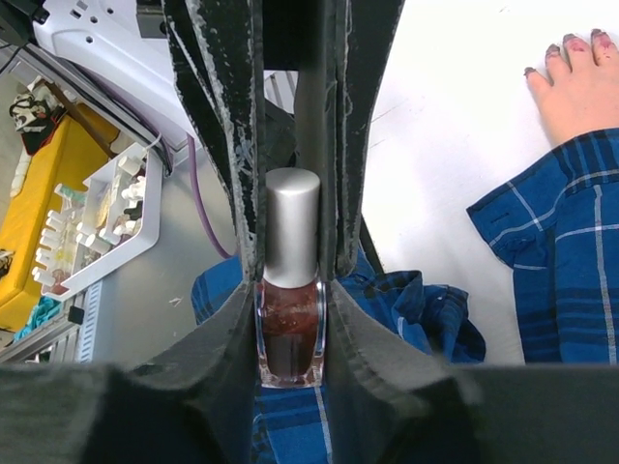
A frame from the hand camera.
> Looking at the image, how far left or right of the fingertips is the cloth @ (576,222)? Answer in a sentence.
The TCP must translate sideways to align with the cloth @ (576,222), by 8.0 inches to the right.
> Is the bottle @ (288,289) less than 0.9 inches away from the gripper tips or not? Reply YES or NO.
NO.
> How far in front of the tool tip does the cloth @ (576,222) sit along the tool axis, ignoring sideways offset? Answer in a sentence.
Counting only the direction the gripper points, the cloth @ (576,222) is ahead of the jaw tips by 4.6 inches.
